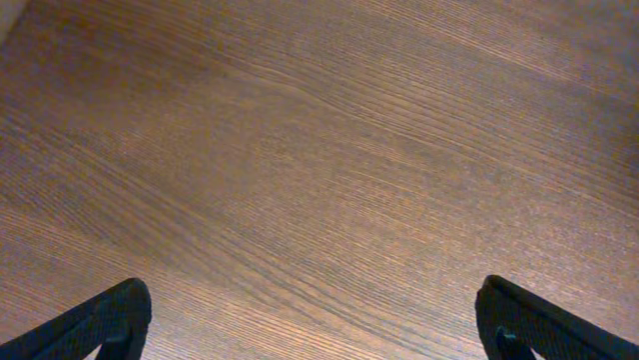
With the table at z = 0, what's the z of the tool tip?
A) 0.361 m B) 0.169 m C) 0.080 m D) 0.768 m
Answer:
B) 0.169 m
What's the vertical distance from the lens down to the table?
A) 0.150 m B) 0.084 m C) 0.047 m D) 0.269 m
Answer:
D) 0.269 m
